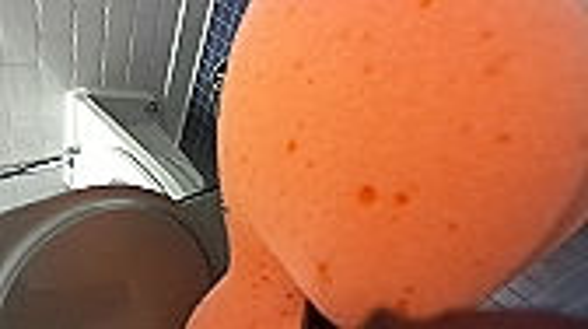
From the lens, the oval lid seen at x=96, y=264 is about 0.149 metres away.
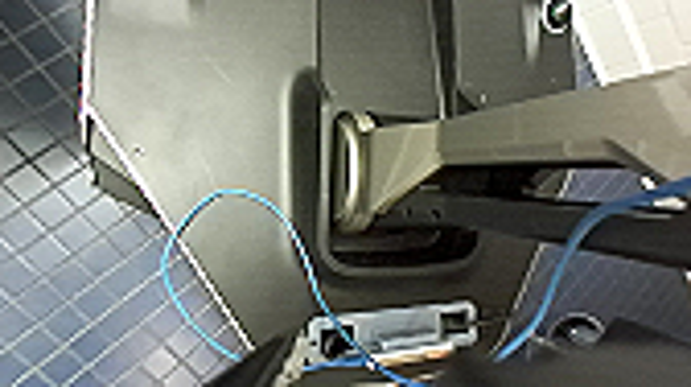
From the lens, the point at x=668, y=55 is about 0.838 metres away.
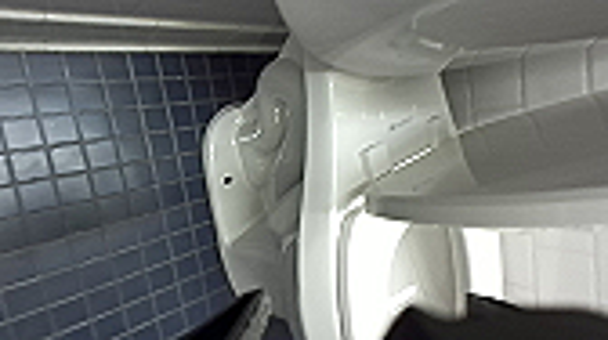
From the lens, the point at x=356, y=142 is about 0.385 metres away.
